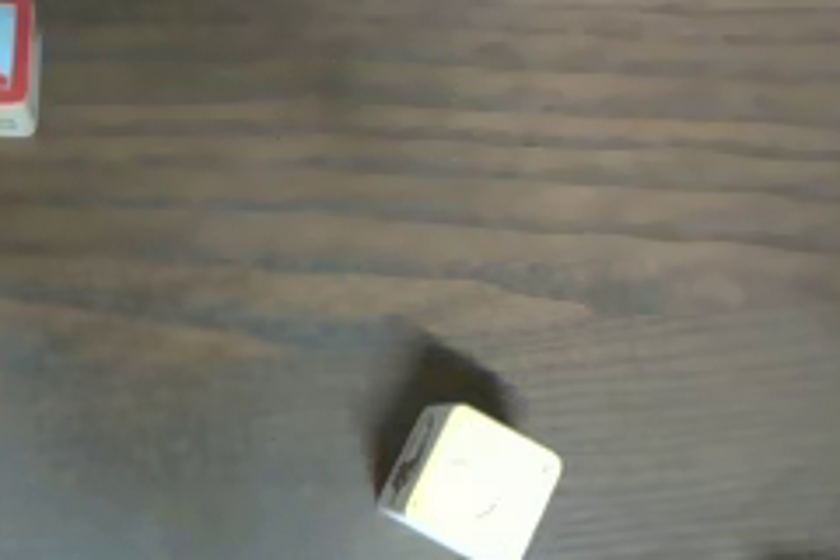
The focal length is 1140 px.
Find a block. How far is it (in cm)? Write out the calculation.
Pixel: (470, 484)
Opposite edges: (404, 449), (541, 518)
Apparent size = √((541 − 404)² + (518 − 449)²) = 153 px
Real size ≈ 3.6 cm
Depth = focal length × real size ÷ apparent size = 1140 × 3.6 ÷ 153 = 26.8 cm
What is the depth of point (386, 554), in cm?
29.5
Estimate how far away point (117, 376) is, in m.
0.296
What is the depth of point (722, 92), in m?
0.331
